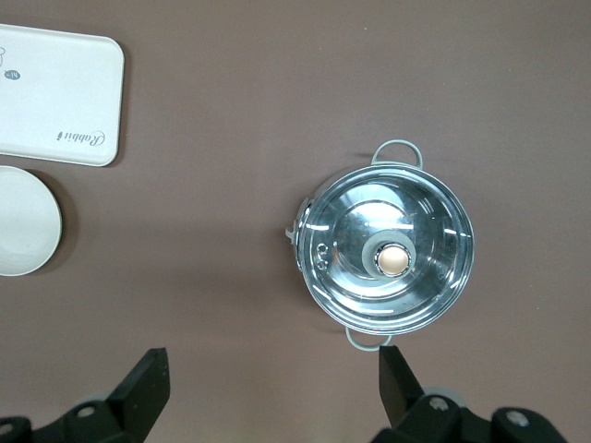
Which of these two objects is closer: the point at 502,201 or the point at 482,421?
the point at 482,421

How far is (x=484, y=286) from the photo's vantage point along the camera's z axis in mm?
626

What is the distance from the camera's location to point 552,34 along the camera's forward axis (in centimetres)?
57.6

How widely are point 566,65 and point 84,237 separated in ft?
2.90

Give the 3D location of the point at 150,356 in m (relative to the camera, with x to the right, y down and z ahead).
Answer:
(-0.057, 0.052, 0.139)

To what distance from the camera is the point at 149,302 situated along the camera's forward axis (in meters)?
0.66

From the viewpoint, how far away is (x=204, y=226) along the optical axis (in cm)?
64.0

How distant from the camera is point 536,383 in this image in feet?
2.10

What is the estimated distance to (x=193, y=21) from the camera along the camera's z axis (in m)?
0.60

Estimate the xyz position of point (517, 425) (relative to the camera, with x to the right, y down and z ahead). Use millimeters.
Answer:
(57, 52, 91)

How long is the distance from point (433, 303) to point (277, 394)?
34.8 cm

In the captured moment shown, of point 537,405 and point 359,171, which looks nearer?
point 359,171

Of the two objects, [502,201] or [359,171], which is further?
[502,201]

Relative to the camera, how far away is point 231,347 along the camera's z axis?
26.04 inches

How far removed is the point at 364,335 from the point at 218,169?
0.40 m

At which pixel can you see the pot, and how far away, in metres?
[377, 263], 0.448 metres

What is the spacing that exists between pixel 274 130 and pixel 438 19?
0.33m

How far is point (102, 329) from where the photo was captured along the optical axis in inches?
26.42
